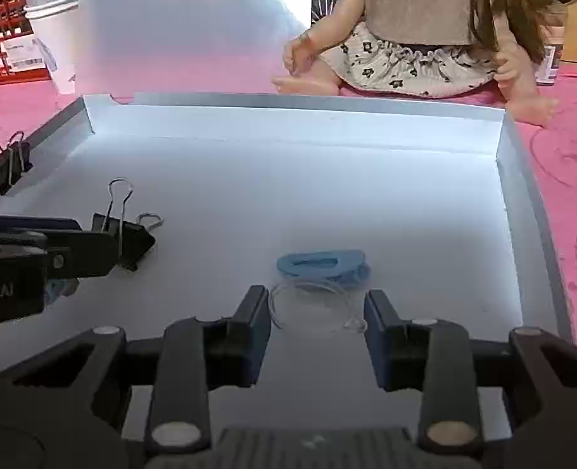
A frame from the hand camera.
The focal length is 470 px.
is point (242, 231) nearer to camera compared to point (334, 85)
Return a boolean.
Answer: true
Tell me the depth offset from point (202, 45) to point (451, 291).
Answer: -0.185 metres
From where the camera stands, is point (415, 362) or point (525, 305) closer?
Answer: point (415, 362)
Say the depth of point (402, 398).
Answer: 0.158 metres
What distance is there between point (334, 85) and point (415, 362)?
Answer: 0.285 metres
